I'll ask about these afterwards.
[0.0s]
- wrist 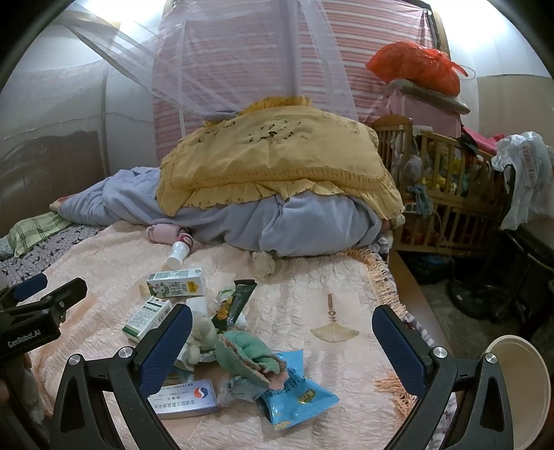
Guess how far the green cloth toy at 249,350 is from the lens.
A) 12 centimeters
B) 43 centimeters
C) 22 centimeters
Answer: C
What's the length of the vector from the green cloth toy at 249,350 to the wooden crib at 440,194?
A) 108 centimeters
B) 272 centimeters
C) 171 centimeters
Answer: A
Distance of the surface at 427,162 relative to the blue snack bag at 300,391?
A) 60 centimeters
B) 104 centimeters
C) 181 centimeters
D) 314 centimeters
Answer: B
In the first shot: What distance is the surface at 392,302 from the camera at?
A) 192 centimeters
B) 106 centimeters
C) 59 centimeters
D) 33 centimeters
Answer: D
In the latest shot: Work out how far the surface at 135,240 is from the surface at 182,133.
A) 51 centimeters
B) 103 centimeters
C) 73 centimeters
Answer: B
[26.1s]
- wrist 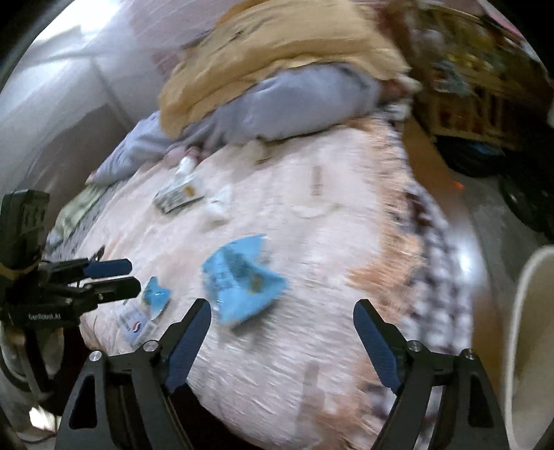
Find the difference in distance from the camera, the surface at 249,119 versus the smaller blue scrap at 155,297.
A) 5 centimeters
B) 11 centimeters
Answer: B
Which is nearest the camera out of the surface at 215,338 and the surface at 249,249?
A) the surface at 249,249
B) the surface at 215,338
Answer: B
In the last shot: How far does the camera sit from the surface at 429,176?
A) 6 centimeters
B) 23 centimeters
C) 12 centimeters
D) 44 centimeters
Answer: B
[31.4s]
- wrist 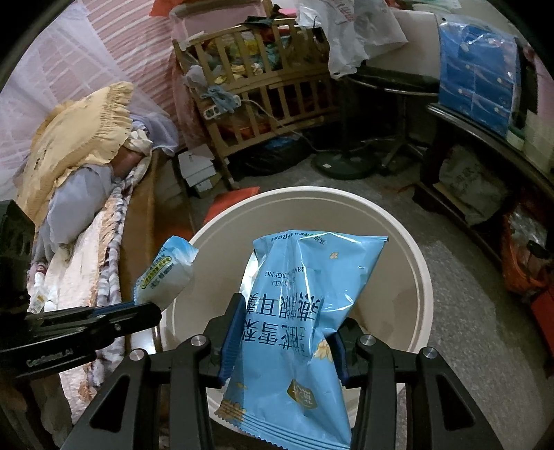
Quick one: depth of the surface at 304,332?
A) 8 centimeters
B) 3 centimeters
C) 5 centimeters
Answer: A
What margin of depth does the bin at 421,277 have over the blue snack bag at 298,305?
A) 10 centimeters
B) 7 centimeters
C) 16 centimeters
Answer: B
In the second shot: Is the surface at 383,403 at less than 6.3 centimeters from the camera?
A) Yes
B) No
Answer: B
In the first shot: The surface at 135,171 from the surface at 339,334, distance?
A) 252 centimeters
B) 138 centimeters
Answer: B
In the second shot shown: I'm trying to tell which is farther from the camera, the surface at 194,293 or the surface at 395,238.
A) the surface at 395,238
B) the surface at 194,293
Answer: B
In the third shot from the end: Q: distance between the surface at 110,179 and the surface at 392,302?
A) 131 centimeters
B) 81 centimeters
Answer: A
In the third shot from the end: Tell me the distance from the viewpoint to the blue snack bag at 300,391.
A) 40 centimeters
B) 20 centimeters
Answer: B
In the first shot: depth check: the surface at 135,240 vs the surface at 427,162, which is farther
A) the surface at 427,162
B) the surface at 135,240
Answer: A
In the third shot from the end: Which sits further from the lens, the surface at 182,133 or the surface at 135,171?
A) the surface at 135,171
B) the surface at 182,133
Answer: B
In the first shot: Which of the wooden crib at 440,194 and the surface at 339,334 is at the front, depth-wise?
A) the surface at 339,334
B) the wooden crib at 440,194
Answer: A
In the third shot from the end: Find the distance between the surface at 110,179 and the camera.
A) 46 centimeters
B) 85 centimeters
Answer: B
